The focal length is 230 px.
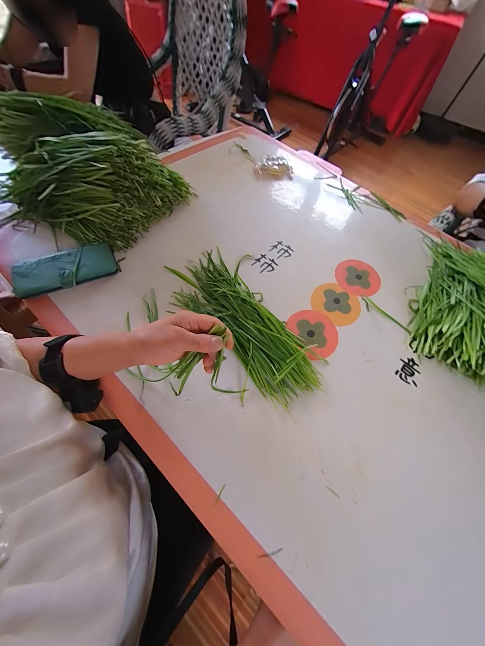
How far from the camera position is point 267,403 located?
13.60 inches

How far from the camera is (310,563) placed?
0.883 feet

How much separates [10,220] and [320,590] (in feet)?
2.575

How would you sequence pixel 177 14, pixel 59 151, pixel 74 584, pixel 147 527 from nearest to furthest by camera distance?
1. pixel 74 584
2. pixel 147 527
3. pixel 59 151
4. pixel 177 14

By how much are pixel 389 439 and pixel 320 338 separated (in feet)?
0.586

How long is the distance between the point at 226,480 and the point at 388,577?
0.712ft

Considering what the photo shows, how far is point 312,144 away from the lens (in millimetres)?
2176

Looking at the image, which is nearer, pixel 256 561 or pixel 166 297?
pixel 256 561

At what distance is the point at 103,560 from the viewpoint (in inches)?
7.83

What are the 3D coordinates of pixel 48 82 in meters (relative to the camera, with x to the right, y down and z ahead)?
(-0.571, -0.711, 0.665)

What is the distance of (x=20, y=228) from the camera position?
0.454 metres

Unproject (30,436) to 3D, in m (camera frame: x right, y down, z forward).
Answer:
(-0.207, 0.111, 0.220)

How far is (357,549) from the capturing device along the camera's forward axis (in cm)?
27.8

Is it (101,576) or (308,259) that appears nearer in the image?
(101,576)

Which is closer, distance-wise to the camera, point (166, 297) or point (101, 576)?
point (101, 576)

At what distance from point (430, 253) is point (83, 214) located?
737 mm

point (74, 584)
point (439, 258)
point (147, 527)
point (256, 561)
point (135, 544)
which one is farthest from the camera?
point (439, 258)

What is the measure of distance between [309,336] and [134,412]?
305 mm

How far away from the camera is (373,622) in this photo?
252 mm

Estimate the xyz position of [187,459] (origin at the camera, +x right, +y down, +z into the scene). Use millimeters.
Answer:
(-75, 186, 308)

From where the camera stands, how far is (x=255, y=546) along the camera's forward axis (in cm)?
27.2

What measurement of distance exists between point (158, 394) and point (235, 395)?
114 mm

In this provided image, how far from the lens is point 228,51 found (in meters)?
1.007
